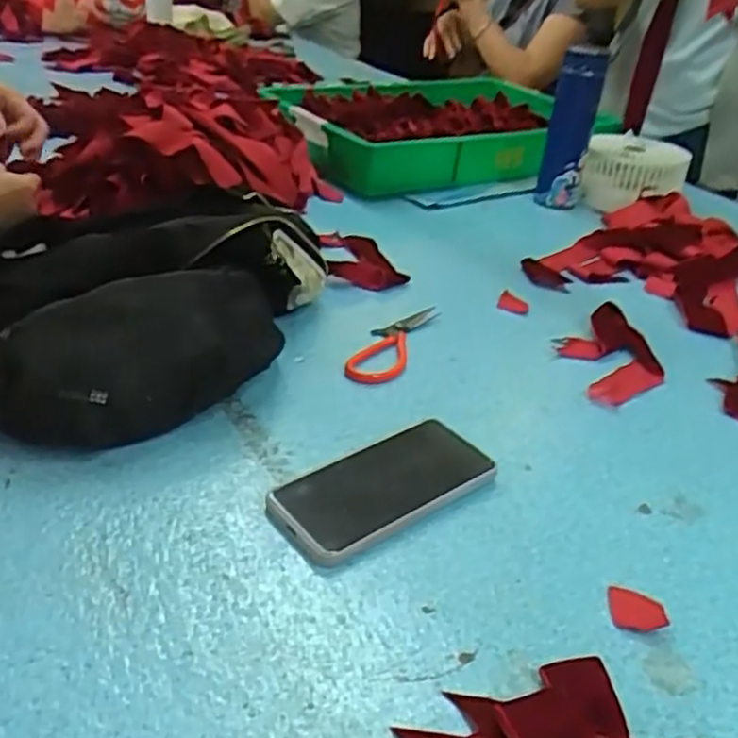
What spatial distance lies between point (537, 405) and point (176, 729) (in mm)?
390

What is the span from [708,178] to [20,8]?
5.055 ft

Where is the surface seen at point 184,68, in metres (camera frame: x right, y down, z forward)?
(-0.341, -0.555, 1.367)

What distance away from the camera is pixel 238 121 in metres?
0.894

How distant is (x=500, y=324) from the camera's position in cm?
77.1

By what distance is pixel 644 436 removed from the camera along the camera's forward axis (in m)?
0.626

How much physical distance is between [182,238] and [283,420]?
18.7 centimetres

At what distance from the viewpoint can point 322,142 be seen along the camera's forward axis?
3.500 ft

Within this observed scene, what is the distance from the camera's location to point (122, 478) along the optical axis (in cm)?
52.7

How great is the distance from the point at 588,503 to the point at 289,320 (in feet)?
1.125

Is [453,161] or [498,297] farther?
[453,161]

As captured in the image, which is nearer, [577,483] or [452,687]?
[452,687]

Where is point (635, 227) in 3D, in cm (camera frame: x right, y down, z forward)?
(33.9, -17.9, 94.0)

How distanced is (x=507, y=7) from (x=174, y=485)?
4.993 feet

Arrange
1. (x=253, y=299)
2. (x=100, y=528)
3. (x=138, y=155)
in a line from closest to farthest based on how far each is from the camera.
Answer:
(x=100, y=528) < (x=253, y=299) < (x=138, y=155)

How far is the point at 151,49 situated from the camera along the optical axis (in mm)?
1401

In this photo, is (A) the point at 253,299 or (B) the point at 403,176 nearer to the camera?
(A) the point at 253,299

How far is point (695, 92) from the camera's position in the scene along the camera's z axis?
118.1cm

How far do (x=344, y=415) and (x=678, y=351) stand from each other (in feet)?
1.198

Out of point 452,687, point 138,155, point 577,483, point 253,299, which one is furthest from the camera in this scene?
point 138,155

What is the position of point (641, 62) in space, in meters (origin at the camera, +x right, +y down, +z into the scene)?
(0.418, -0.470, 1.135)

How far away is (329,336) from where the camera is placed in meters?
0.721

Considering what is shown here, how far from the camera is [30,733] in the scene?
37.0 cm
